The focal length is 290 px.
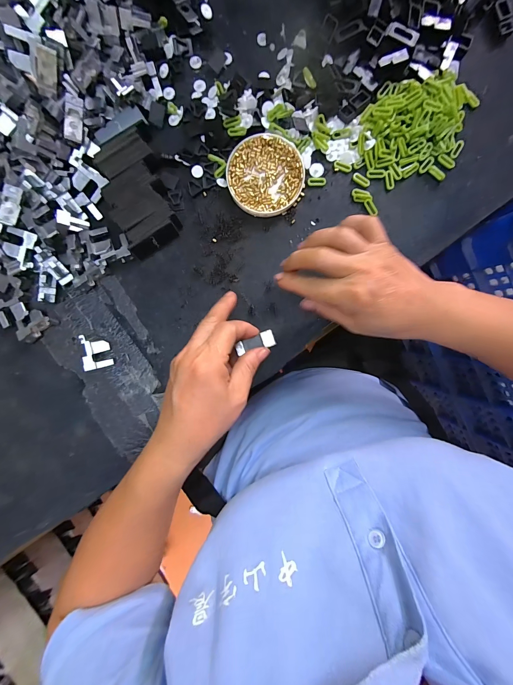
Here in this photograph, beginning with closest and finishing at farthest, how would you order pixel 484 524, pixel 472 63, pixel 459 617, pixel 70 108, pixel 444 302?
pixel 459 617 < pixel 484 524 < pixel 444 302 < pixel 70 108 < pixel 472 63

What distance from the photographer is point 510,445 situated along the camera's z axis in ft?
1.540

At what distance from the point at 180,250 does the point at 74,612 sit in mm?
323

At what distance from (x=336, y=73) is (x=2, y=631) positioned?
0.986 m

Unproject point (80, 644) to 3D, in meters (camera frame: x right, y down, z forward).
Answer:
(-0.128, 0.220, 0.210)

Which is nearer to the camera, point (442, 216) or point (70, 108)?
point (70, 108)

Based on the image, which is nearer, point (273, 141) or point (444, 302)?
point (444, 302)

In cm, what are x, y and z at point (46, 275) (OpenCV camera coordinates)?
(-20.6, -6.6, 28.2)

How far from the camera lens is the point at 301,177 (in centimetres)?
28.9

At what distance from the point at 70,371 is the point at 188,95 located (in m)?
0.309

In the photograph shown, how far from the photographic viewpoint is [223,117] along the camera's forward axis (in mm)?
288

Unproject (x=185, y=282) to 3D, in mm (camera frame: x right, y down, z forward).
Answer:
(-73, -62, 298)

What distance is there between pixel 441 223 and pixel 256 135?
21.1 centimetres

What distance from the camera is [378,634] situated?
152mm

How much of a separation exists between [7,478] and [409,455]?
0.396 m

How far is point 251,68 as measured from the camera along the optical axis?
29.5 centimetres

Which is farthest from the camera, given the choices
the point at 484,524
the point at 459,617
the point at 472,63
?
the point at 472,63

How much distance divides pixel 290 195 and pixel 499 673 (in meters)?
0.344

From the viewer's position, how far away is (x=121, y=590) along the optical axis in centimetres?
23.7

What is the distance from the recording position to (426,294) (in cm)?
23.5

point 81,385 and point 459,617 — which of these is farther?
point 81,385

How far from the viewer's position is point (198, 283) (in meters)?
0.298

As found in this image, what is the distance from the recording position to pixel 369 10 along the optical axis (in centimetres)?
26.5
